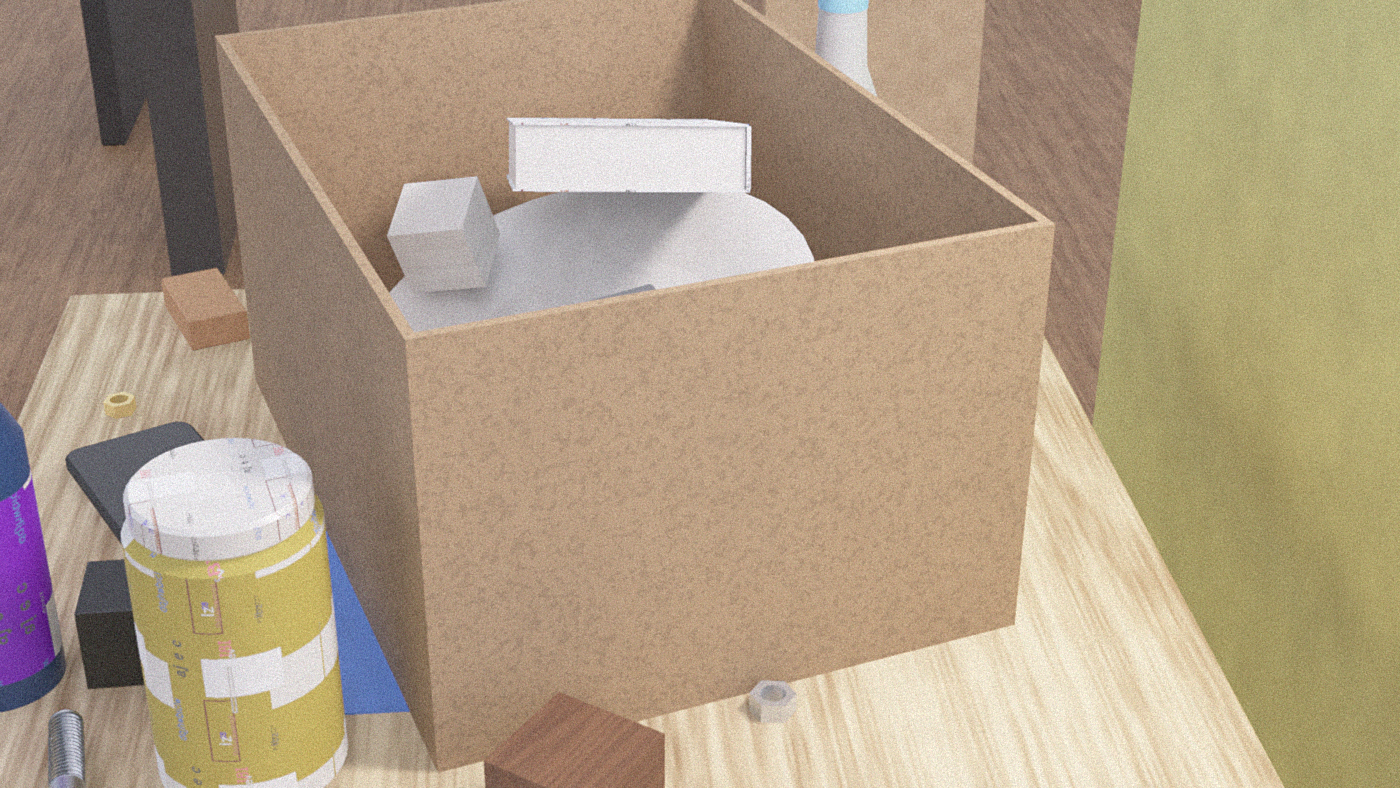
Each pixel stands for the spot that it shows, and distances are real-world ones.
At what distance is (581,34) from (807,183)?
0.18m

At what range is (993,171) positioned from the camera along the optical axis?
3551 mm

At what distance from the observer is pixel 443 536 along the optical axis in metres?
0.83

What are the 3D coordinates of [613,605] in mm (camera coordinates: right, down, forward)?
(-39, 95, 888)

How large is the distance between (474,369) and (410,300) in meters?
0.30

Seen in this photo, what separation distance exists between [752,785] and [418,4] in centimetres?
369.6

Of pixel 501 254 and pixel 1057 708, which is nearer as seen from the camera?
pixel 1057 708

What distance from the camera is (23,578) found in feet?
2.98

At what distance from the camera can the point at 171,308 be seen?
4.205 ft

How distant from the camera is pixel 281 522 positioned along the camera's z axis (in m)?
0.80

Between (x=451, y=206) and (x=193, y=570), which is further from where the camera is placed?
(x=451, y=206)

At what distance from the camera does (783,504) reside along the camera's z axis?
900mm

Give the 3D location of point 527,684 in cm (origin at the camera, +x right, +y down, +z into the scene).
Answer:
(-7.8, 13.1, 88.9)

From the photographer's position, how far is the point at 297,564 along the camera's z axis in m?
0.81

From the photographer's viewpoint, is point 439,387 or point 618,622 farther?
point 618,622

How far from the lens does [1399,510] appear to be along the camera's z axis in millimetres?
940

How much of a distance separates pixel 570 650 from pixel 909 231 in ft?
0.94
